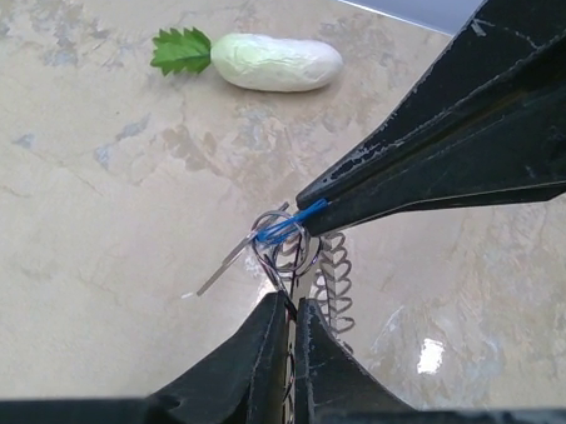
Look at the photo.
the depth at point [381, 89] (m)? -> I'd say 0.529 metres.
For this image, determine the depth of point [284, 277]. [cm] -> Approximately 16.1 centimetres.
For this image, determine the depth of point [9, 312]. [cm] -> That's 37.1 centimetres.
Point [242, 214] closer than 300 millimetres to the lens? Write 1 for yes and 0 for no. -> 0
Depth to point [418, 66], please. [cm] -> That's 55.4 centimetres.
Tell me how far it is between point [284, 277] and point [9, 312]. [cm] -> Close to 29.7 centimetres.
